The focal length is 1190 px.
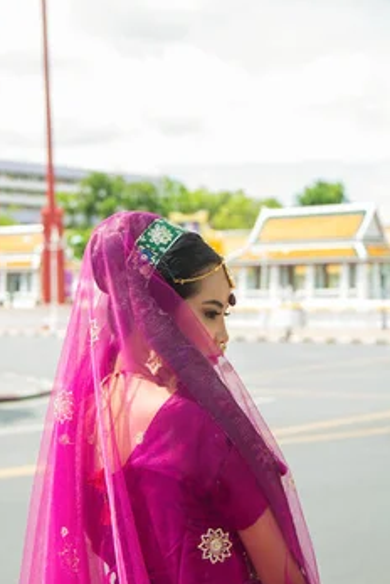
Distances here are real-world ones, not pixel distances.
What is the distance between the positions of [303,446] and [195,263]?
8.70 m

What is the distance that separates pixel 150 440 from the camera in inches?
81.3

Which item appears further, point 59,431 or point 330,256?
point 330,256

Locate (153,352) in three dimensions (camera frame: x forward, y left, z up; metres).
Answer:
(2.12, 0.07, -0.11)

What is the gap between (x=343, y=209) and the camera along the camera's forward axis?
53832 millimetres

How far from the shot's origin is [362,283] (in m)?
50.9

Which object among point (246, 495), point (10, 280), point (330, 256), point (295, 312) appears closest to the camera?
point (246, 495)

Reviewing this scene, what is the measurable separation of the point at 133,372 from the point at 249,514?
0.33 m

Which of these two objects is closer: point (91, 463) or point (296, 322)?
point (91, 463)

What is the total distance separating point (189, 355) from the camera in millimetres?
2106

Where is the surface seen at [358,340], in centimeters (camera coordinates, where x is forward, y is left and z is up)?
(3330, -461, -137)

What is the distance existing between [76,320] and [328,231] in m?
51.4

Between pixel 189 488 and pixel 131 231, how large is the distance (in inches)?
19.3

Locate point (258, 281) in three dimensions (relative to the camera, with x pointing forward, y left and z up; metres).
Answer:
(55.54, -2.95, 0.47)

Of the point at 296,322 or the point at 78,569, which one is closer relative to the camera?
the point at 78,569

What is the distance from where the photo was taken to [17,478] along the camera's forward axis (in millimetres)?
9043

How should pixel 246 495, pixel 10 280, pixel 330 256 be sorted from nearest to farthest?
1. pixel 246 495
2. pixel 330 256
3. pixel 10 280

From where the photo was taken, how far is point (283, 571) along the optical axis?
2070mm

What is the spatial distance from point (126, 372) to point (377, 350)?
26.5 metres

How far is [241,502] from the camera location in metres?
2.03

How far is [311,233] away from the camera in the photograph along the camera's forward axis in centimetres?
5388

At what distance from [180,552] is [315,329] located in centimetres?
4241

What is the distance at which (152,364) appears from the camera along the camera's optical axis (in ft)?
6.97
